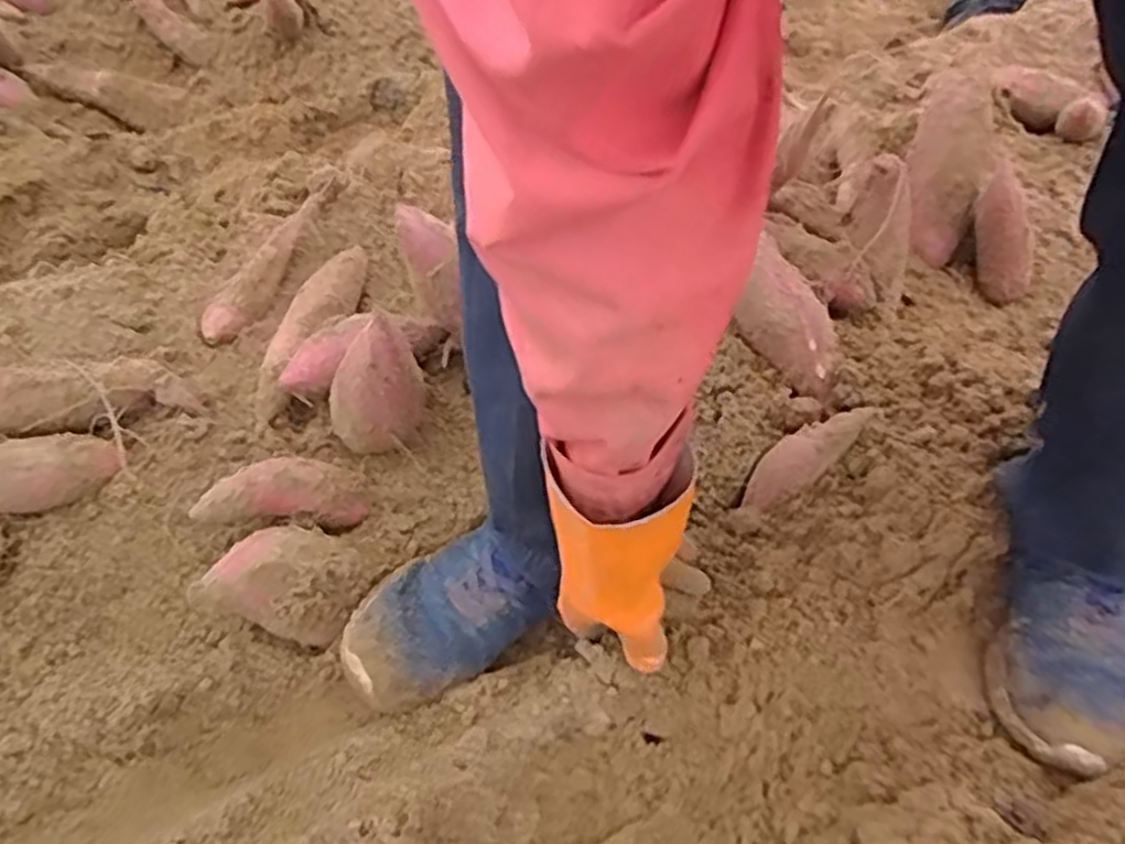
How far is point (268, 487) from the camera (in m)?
0.678
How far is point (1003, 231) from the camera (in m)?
0.916
